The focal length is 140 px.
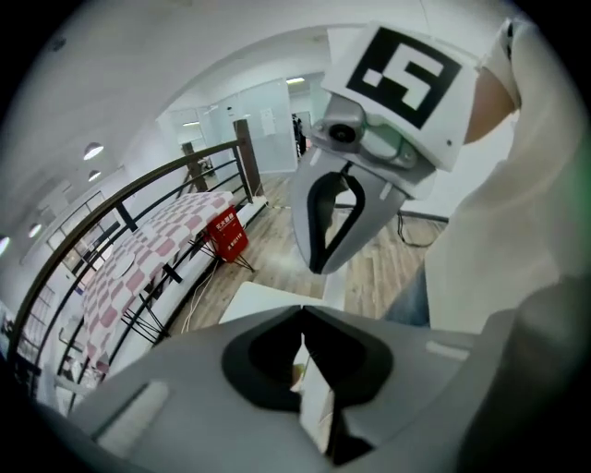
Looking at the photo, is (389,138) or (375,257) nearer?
(389,138)

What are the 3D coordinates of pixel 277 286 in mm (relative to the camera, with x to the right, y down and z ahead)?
(-172, 415, 1076)

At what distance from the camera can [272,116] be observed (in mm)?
2691

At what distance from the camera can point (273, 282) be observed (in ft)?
3.640

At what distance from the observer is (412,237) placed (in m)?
1.268

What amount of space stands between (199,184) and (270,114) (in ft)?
7.544

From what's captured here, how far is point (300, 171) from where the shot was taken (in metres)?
0.124

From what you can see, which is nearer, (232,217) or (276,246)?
(232,217)

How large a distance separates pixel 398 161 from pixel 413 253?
1477mm

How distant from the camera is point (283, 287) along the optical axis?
1.064 m

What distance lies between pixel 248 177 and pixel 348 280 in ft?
6.158

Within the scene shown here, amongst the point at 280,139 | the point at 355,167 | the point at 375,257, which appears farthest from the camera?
the point at 280,139

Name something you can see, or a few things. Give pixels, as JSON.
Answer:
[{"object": "thin white backrest", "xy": [315, 406]}]

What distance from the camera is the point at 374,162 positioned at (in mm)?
101

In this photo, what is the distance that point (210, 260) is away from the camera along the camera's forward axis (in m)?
1.246

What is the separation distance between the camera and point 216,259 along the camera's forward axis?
51.19 inches

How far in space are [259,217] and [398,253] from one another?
5.570ft

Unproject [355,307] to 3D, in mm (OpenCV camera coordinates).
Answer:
(392, 502, 871)
